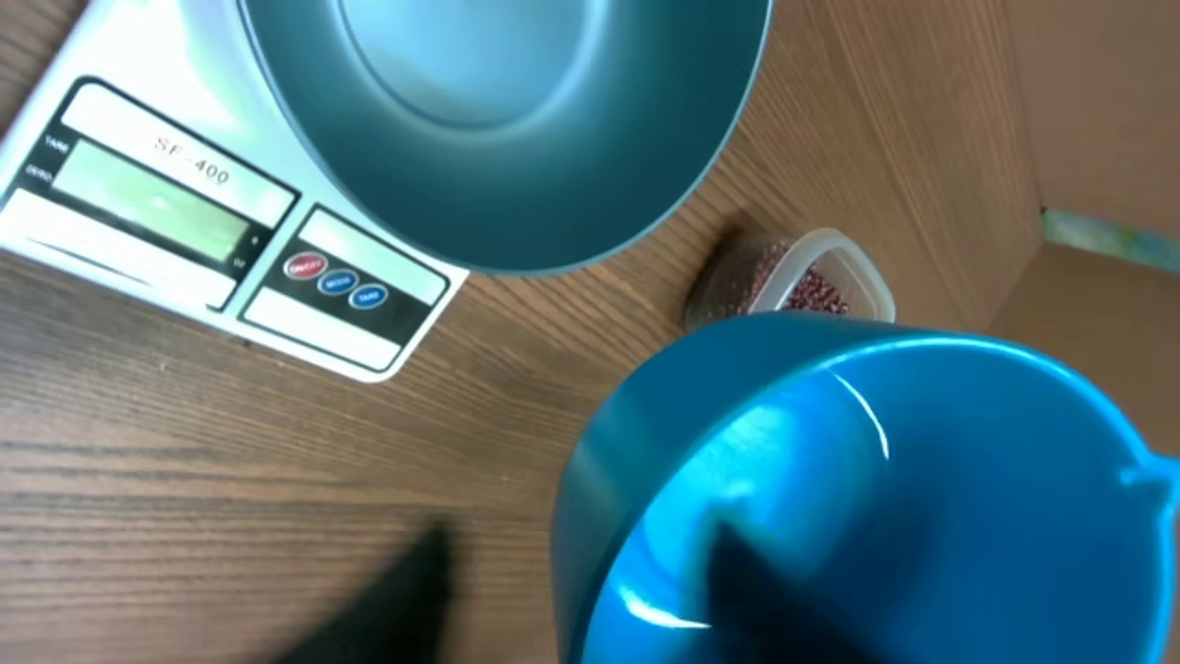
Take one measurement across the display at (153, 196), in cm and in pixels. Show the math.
Physical size: about 1.8 cm
Edges: (139, 226), (162, 179)
Size in the image = sqrt((162 - 139)^2 + (226 - 179)^2) = 52 px
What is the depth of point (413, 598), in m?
0.078
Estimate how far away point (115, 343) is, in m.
0.222
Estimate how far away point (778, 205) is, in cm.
42.4
